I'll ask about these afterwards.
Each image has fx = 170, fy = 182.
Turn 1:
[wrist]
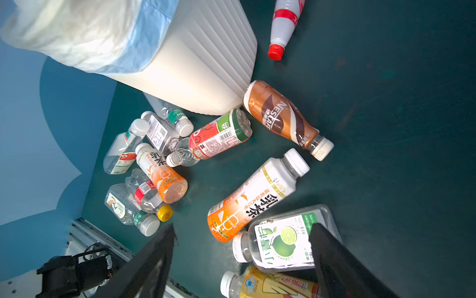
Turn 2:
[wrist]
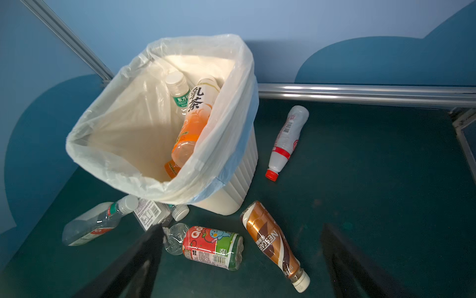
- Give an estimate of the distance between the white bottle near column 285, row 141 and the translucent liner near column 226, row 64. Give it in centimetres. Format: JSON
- {"result_cm": 24.3}
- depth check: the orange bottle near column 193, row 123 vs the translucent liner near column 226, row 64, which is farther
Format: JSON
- {"result": "translucent liner"}
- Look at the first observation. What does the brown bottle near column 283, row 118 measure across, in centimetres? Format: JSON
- {"result_cm": 4.9}
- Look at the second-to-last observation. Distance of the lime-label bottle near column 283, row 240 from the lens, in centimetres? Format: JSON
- {"result_cm": 23.8}
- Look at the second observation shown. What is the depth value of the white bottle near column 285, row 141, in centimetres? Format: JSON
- {"result_cm": 43.4}
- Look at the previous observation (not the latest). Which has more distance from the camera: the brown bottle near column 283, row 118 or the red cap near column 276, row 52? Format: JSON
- {"result": "red cap"}
